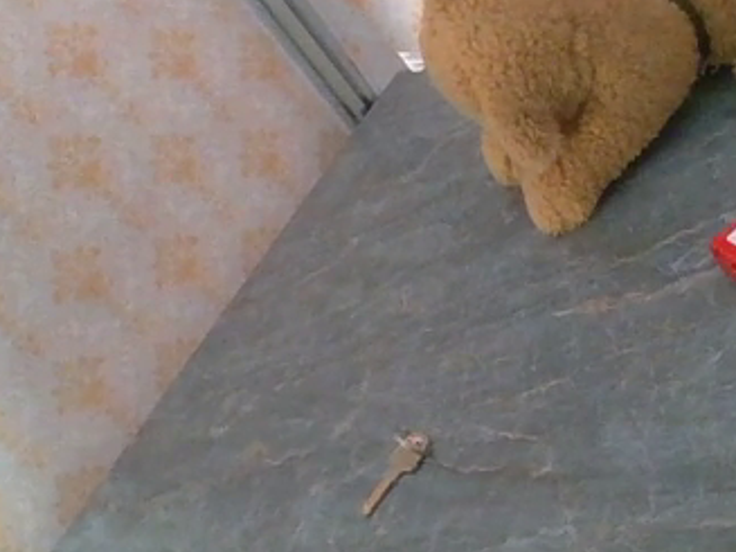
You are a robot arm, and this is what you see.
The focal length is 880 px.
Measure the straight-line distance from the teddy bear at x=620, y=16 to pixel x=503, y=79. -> 7.2 centimeters.
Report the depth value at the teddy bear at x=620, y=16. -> 47.4 centimeters.
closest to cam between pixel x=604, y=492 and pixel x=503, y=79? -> Pixel x=604, y=492.
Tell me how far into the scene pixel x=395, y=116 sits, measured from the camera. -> 81.0 centimeters.
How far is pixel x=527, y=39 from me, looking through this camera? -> 46.5 centimeters.
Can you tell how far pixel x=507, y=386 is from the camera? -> 45.7 centimeters.
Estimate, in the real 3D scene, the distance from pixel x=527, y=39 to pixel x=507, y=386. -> 18.0 centimeters.
